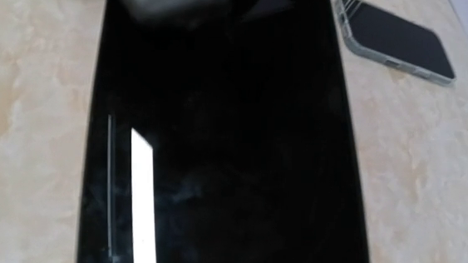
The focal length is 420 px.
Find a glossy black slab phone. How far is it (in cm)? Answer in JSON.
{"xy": [236, 99], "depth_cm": 10.9}
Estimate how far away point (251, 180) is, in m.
0.101
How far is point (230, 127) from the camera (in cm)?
10.6
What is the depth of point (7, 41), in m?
0.238
